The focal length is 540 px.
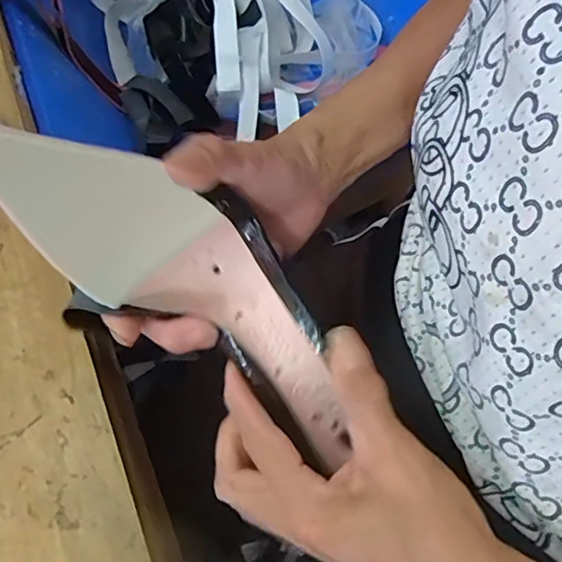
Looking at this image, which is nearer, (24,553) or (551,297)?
(551,297)

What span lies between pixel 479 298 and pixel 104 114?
0.485 metres

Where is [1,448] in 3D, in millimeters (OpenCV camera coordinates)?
(-153, 91, 292)

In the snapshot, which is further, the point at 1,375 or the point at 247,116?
the point at 247,116

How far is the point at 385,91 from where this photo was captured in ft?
1.067

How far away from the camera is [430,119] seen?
0.235 m

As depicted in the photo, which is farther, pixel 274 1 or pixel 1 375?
pixel 274 1

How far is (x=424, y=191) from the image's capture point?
24.0cm

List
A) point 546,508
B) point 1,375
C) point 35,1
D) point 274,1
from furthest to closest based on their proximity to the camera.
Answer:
point 274,1 > point 35,1 > point 1,375 > point 546,508

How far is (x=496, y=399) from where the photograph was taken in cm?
22.2

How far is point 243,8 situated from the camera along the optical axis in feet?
2.052

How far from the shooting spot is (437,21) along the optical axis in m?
0.342

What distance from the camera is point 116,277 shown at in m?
0.251

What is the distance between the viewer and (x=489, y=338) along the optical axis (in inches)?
8.44

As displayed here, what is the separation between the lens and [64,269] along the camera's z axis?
23.4 cm

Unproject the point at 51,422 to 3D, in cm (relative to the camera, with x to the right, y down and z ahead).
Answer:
(-12.8, 7.9, 29.9)

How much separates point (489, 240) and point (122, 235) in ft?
0.498

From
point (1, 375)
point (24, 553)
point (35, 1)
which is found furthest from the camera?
point (35, 1)

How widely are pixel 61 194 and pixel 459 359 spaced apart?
184mm

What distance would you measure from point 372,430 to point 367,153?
168 millimetres

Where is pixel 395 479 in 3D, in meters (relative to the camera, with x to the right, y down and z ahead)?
(0.046, 0.081, 0.226)

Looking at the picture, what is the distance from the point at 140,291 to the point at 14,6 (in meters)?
0.396

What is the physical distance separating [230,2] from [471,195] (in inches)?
20.15
